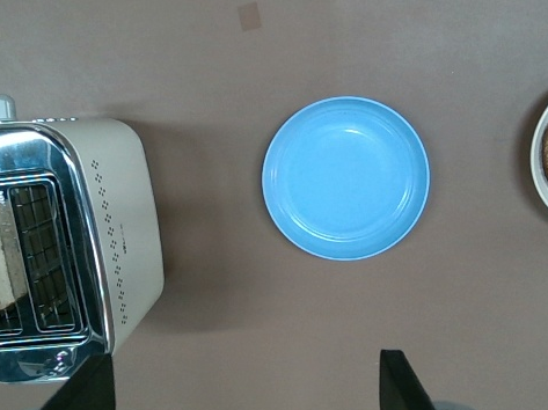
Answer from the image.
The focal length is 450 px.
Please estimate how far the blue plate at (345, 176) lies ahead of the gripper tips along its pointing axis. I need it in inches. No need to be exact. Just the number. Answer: 15
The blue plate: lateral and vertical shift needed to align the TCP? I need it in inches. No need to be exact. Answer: 4 right, 2 up
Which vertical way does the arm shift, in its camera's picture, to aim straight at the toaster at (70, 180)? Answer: up
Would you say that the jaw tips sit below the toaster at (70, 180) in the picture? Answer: yes
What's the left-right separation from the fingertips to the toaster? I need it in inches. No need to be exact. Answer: 7 left
